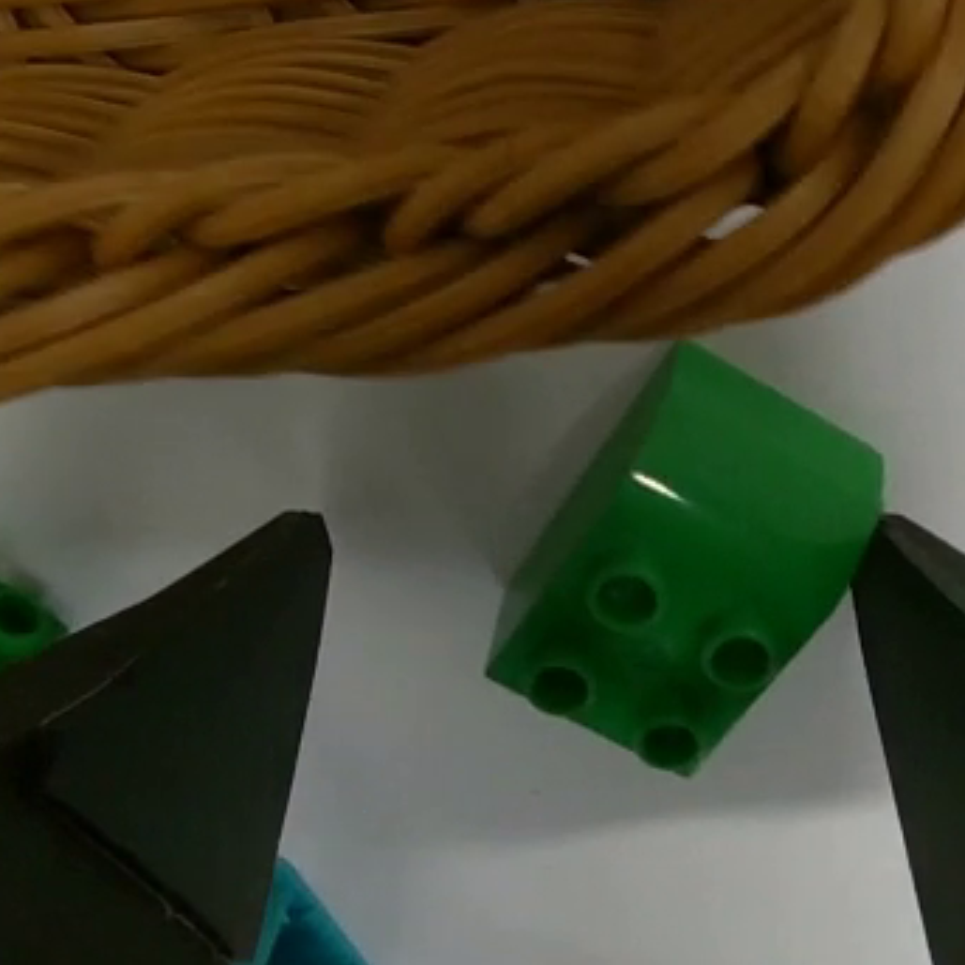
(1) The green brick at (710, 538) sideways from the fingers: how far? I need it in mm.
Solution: right by 14mm
